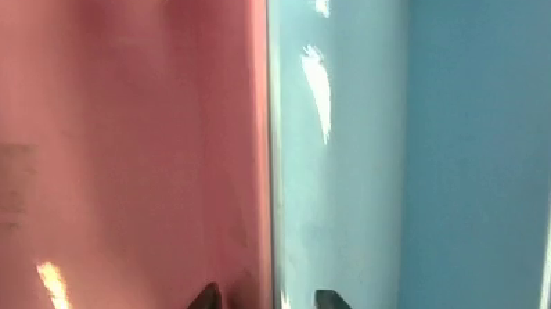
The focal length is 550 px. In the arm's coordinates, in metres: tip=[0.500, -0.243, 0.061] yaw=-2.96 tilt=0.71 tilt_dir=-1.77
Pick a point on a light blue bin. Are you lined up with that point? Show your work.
Light blue bin: at (425, 22)
Where the gripper would land if lowered straight down: (238, 256)
Offset right in the picture: about 0.062 m
Offset up in the picture: about 0.077 m
Picture right, in the arm's axes = (cos(yaw), sin(yaw)) = (cos(-2.96), sin(-2.96)) = (-0.984, -0.181)
Picture up, in the arm's axes = (-sin(yaw), cos(yaw)) = (0.181, -0.984)
Move = offset right * picture right + offset up * picture up = 0.062 * (-0.984, -0.181) + 0.077 * (0.181, -0.984) = (-0.047, -0.087) m
New position = tip + move = (0.500, -0.243) + (-0.047, -0.087) = (0.453, -0.330) m
Distance to move = sqrt((-0.047)^2 + (-0.087)^2) = 0.099 m
Lined up (within 0.02 m)? 0.099 >= 0.02, so no
